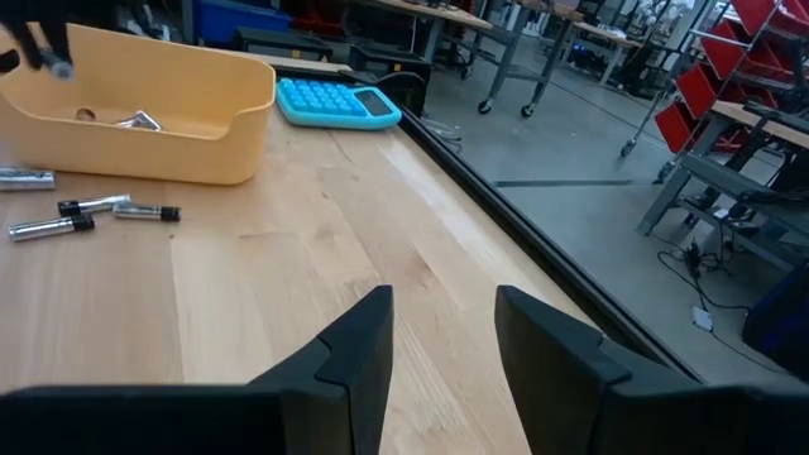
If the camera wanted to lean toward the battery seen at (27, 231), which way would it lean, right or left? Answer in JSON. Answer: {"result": "left"}
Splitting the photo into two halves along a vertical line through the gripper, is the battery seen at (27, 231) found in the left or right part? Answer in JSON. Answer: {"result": "left"}
